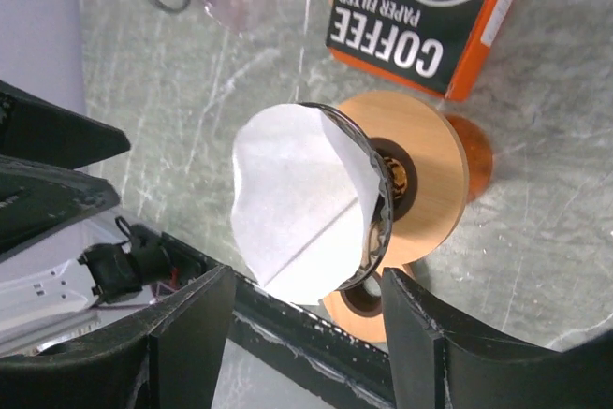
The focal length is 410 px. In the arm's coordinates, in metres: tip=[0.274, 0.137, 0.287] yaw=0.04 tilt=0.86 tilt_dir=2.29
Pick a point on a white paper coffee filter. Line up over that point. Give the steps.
White paper coffee filter: at (306, 180)
Where the gripper would land: (444, 209)
Offset right in the picture ≈ -0.040 m
Offset up in the picture ≈ 0.026 m
Picture right, in the arm's axes = (cos(yaw), sin(yaw)) = (cos(0.04), sin(0.04)) = (0.999, 0.040)
Picture up, in the arm's axes = (-sin(yaw), cos(yaw)) = (-0.040, 0.999)
Move = offset right * picture right + offset up * picture up = -0.040 * (0.999, 0.040) + 0.026 * (-0.040, 0.999) = (-0.041, 0.024) m
Goal = tip + move = (0.274, 0.137) + (-0.041, 0.024) = (0.233, 0.161) m
Length of the move = sqrt((-0.041)^2 + 0.024^2) = 0.048 m
Already lined up (within 0.02 m)? 0.048 >= 0.02, so no
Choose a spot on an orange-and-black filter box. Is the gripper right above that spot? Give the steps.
Orange-and-black filter box: at (416, 41)
Where the gripper would land: (444, 209)
Offset right in the picture ≈ -0.062 m
Offset up in the picture ≈ 0.119 m
Picture right, in the arm's axes = (cos(yaw), sin(yaw)) = (cos(0.04), sin(0.04)) = (0.999, 0.040)
Picture up, in the arm's axes = (-sin(yaw), cos(yaw)) = (-0.040, 0.999)
Move = offset right * picture right + offset up * picture up = -0.062 * (0.999, 0.040) + 0.119 * (-0.040, 0.999) = (-0.067, 0.116) m
Goal = tip + move = (0.274, 0.137) + (-0.067, 0.116) = (0.207, 0.253) m
Length of the move = sqrt((-0.067)^2 + 0.116^2) = 0.134 m
Lined up (within 0.02 m)? 0.134 >= 0.02, so no
